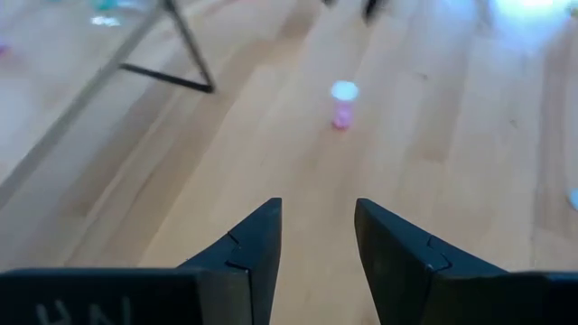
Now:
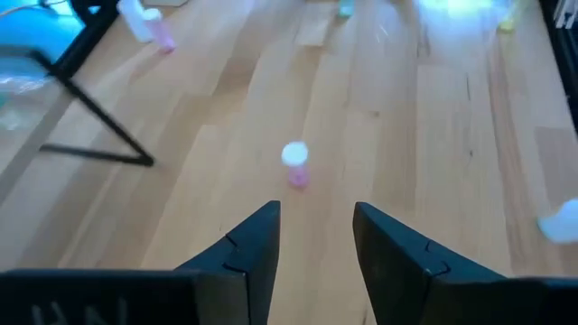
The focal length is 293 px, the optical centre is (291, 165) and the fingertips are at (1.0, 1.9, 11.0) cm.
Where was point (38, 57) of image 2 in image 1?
out of view
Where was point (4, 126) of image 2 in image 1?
[105, 24]
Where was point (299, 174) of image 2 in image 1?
[343, 117]
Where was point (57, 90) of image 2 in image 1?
[156, 1]
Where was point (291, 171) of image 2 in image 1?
[336, 113]
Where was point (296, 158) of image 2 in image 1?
[346, 94]
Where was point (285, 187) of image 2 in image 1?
[328, 127]
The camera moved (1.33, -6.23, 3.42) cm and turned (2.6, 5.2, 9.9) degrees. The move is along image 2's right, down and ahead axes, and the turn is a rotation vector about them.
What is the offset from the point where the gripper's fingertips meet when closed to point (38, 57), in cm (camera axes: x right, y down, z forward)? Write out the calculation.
In image 1: out of view, so can't triangulate
Depth: about 21.7 cm
Right of the camera: about -19.0 cm
Down from the camera: about -8.1 cm
From the fingertips = (right, down, depth) - fingertips = (-19.0, -8.1, 21.7) - (1.0, 1.9, 11.0) = (-20.0, -10.0, 10.7) cm
Between the fingers? no
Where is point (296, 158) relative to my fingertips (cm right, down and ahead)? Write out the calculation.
In image 1: (346, 94)
Lens distortion: small
Without the rotation = (346, 94) rotated by (-2.6, -5.2, -9.9) degrees = (307, 103)
Disparity in y = 103 - 158 = -55 px
Pixels from centre = 103 - 165 = -62 px
Depth = (focal length * move down - pixels from centre * move ahead) / disparity = (293 * (-6.23) - (-62) * 3.42) / (-55) = (-1825.39 - (-212.04)) / (-55) = -1613.35 / (-55) = 29.3 cm
Right of the camera = (x - centre x) * depth / focal length = (296 - 291) * 29.3 / 293 = 0.5 cm
Down from the camera = (y - centre y) * depth / focal length = (158 - 165) * 29.3 / 293 = -0.7 cm
From the fingertips = (right, down, depth) - fingertips = (0.5, -0.7, 29.3) - (1.0, 1.9, 11.0) = (-0.5, -2.6, 18.3) cm
Between the fingers? no
